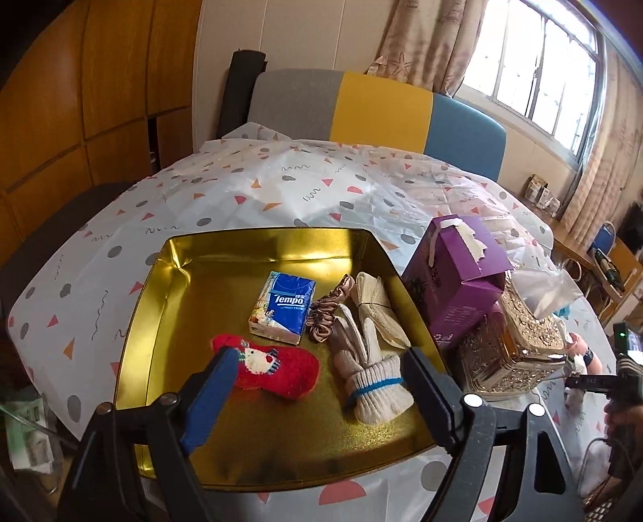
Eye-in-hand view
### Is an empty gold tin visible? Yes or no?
no

### Depth to the shallow gold metal tin @ x=177, y=289, please. Use a full sentence.
From the viewpoint of this photo, the shallow gold metal tin @ x=177, y=289 is 284 mm away.

### Give the pixel coordinates of a purple carton.
x=454, y=277

### Find a blue Tempo tissue pack. Give the pixel, then the depth in mm.
x=285, y=307, 245 mm

